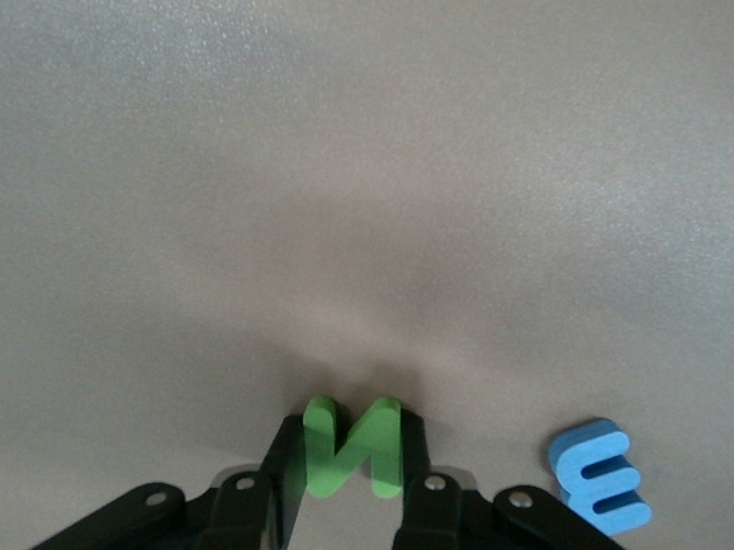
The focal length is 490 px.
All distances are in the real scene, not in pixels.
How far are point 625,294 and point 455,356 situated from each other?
0.05 metres

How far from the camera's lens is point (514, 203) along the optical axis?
0.451ft

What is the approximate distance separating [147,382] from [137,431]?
0.02 m

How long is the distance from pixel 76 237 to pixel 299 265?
6.5 centimetres

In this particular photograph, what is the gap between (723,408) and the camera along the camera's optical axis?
0.494 feet

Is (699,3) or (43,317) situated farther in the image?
(43,317)

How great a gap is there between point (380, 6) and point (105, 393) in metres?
0.14

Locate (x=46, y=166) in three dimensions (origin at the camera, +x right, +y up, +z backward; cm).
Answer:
(-9.0, 3.0, -14.0)

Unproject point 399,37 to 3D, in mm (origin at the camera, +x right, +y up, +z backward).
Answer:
(9, 62, -128)

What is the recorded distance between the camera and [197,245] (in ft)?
0.47

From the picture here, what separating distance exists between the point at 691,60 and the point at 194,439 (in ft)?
0.60

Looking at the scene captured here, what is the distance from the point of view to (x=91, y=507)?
16.8 cm

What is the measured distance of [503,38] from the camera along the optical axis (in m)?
0.13

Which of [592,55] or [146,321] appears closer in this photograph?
[592,55]

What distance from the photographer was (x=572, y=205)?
0.450 ft

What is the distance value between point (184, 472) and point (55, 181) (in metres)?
0.10

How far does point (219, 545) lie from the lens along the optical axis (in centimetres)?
8.9

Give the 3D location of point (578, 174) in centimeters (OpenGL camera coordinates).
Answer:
(5.9, 2.8, -13.5)

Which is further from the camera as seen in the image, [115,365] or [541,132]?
[115,365]

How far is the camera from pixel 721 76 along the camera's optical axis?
0.418ft

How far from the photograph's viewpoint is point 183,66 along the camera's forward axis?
132 millimetres
